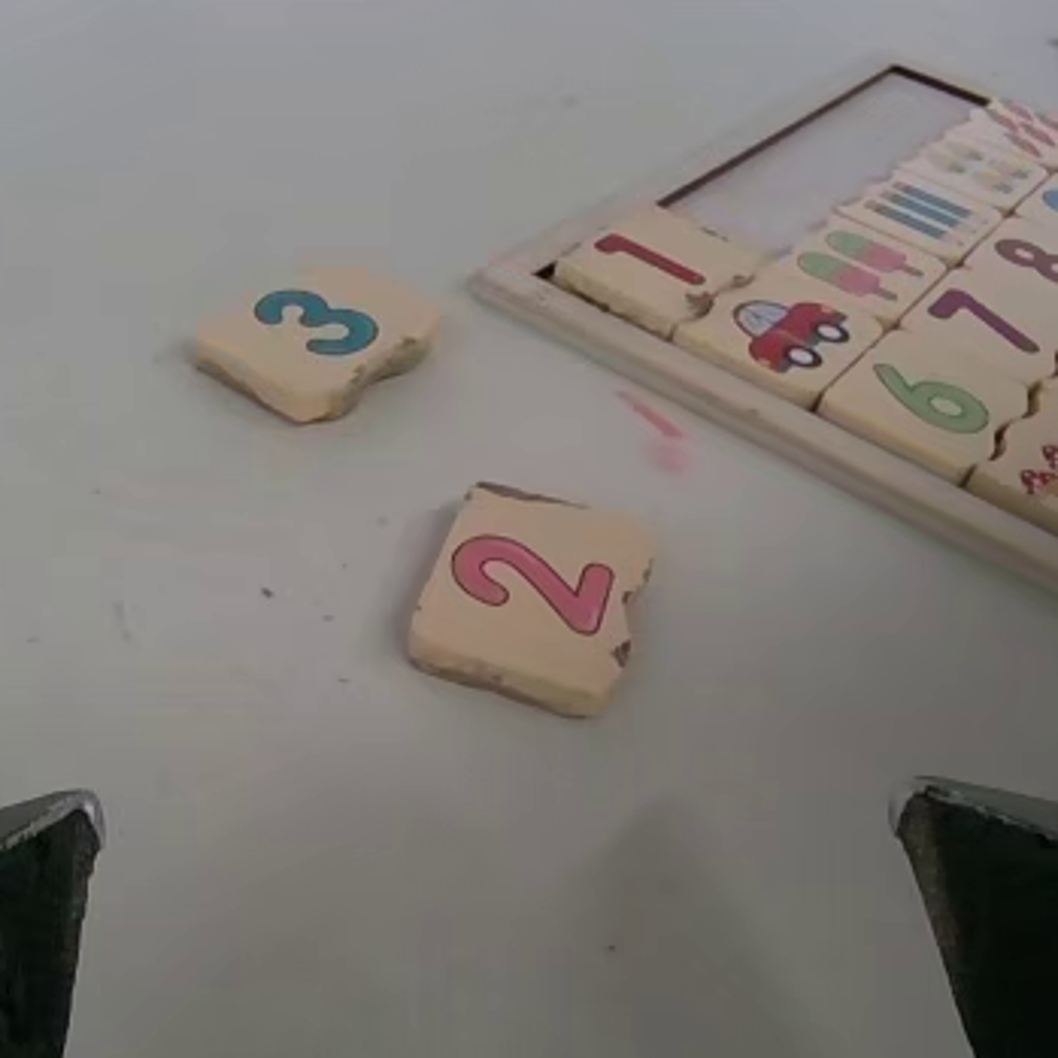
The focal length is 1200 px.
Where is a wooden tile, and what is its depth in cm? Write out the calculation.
Position in the image: (535, 580)
Endpoints: (435, 565), (628, 626)
Span in pixels = √((628 - 435)² + (626 - 565)²) = 202 px
Real span ≈ 2.6 cm
Depth = focal length · real span / span in pixels = 1200 · 2.6 / 202 = 15.4 cm
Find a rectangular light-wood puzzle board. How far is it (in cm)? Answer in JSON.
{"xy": [1007, 322], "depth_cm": 22.3}
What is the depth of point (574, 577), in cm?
15.9
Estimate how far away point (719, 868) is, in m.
0.135
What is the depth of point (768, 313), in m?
0.212
